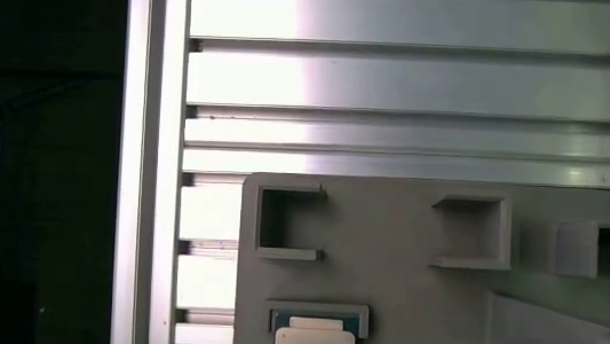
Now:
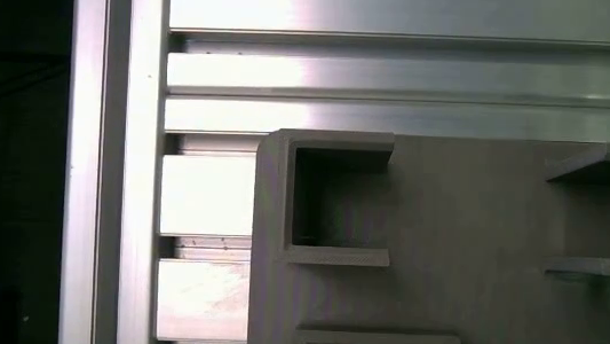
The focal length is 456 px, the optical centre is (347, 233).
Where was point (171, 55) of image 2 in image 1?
[187, 120]
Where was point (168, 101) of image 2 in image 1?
[185, 151]
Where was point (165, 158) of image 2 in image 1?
[183, 189]
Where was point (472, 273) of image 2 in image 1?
[381, 266]
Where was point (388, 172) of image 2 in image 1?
[327, 200]
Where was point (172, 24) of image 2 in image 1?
[188, 100]
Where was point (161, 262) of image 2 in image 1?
[180, 257]
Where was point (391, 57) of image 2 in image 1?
[332, 123]
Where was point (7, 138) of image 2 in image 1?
[26, 144]
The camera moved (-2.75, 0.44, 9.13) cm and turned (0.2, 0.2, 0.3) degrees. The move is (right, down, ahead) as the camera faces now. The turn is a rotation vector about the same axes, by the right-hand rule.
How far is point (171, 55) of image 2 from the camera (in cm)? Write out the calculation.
Same point in image 1: (187, 120)
Lens distortion: small
Without the rotation = (187, 120) rotated by (-0.2, -0.2, -0.3) degrees = (185, 122)
Shift in y = 122 - 55 = 67 px
Pixels from centre = 122 - 233 = -111 px
Depth = (focal length · move down - pixels from centre · move ahead) / shift = (456 · 0.44 - (-111) · 9.13) / 67 = (200.64 - (-1013.43)) / 67 = 1214.07 / 67 = 18.1 cm
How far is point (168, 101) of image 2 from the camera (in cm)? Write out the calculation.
Same point in image 1: (185, 151)
Lens distortion: small
Without the rotation = (185, 151) rotated by (-0.2, -0.2, -0.3) degrees = (183, 153)
Shift in y = 153 - 101 = 52 px
Pixels from centre = 153 - 233 = -80 px
Depth = (focal length · move down - pixels from centre · move ahead) / shift = (456 · 0.44 - (-80) · 9.13) / 52 = (200.64 - (-730.4)) / 52 = 931.04 / 52 = 17.9 cm
